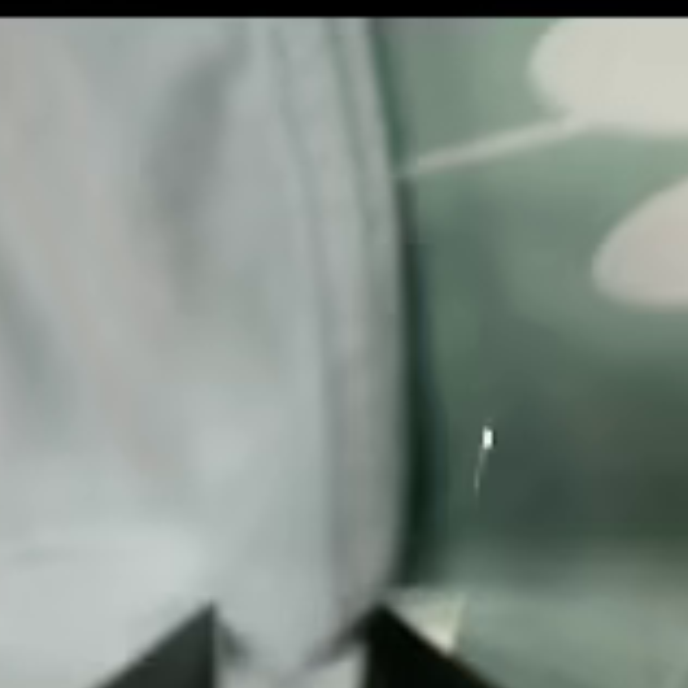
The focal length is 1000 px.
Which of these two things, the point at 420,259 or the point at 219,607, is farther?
the point at 219,607

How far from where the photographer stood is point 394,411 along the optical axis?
148 millimetres

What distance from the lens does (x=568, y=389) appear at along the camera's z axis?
0.13 metres

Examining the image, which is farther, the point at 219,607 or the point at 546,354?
the point at 219,607

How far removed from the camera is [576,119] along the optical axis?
0.12m

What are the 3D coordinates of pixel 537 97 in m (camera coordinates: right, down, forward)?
(0.021, -0.027, 0.116)

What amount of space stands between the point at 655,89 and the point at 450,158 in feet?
0.08

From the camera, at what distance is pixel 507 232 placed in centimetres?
12.4

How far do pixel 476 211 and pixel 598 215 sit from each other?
0.01m

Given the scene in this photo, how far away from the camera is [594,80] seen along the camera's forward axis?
11.4 centimetres

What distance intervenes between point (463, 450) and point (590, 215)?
4.2 cm

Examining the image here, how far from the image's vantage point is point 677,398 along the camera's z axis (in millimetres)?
126

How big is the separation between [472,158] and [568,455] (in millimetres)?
44

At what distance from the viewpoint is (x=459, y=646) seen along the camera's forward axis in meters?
0.17

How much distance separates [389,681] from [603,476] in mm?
50

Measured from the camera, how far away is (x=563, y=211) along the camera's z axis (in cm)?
12.0

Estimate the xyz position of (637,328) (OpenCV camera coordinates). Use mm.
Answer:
(35, -2, 123)

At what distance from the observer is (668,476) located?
0.440ft

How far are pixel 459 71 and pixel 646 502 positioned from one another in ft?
0.21

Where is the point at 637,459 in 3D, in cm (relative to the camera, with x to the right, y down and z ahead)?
(3.9, 1.5, 13.4)
